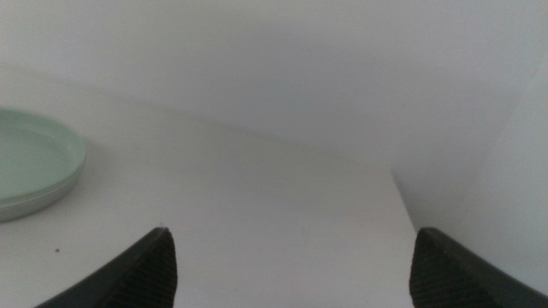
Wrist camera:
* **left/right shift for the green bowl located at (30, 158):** Left 264 millimetres.
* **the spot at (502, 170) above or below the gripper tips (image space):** Above.
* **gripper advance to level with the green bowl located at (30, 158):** 281 millimetres.
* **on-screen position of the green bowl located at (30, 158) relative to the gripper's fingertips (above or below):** Above.
